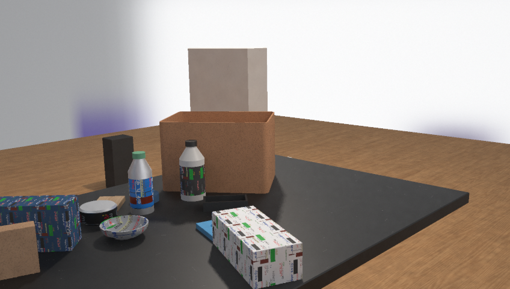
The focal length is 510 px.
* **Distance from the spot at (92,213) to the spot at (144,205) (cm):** 12 centimeters
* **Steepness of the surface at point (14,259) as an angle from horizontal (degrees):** 90 deg
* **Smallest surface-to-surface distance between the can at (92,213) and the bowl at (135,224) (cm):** 4 centimeters
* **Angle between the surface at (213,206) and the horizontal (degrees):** 90 deg
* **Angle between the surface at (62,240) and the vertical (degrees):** 0 deg
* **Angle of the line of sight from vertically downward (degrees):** 78 deg
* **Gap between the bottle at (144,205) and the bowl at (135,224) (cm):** 7 centimeters
